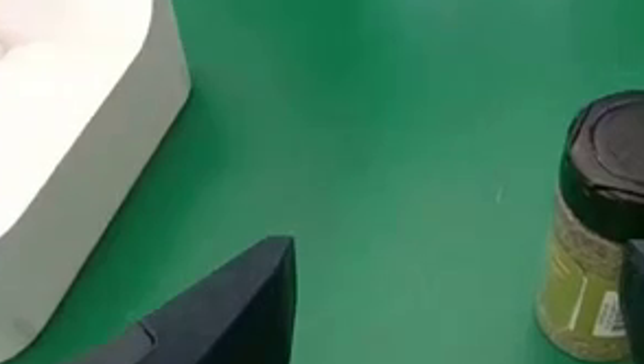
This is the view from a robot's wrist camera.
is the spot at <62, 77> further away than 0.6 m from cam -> no
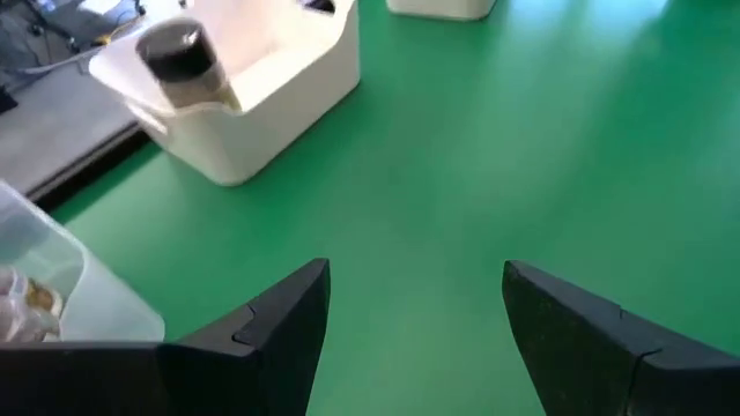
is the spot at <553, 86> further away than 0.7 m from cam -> no
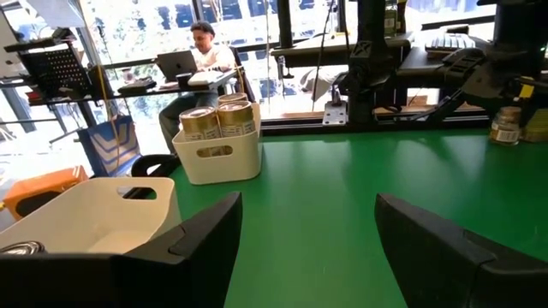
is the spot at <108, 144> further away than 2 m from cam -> yes
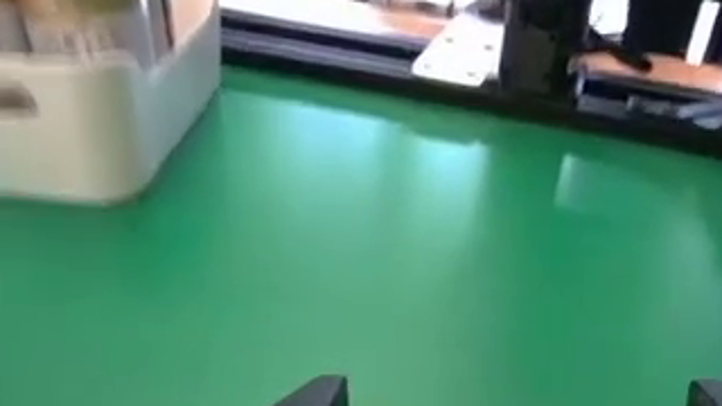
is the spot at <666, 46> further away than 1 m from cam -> no
